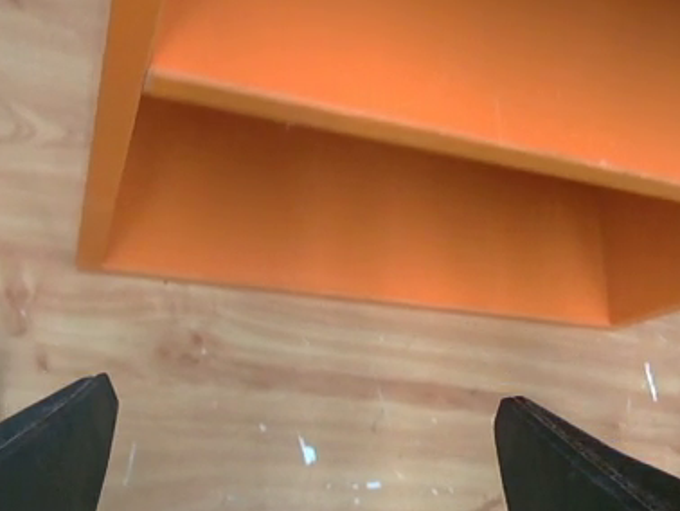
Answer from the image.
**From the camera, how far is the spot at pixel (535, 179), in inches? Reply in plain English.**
Looking through the camera, the spot at pixel (535, 179) is about 18.9 in away.

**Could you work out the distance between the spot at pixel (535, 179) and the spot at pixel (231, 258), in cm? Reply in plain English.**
The real-world distance between the spot at pixel (535, 179) and the spot at pixel (231, 258) is approximately 22.0 cm.

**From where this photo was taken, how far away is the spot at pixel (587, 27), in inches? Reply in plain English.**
Seen from the camera, the spot at pixel (587, 27) lies at a depth of 10.7 in.

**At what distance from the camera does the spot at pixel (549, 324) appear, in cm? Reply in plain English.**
The camera is separated from the spot at pixel (549, 324) by 46.1 cm.

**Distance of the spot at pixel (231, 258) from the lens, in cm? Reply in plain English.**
In camera coordinates, the spot at pixel (231, 258) has a depth of 38.0 cm.

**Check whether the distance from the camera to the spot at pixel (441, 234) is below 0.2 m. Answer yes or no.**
No.

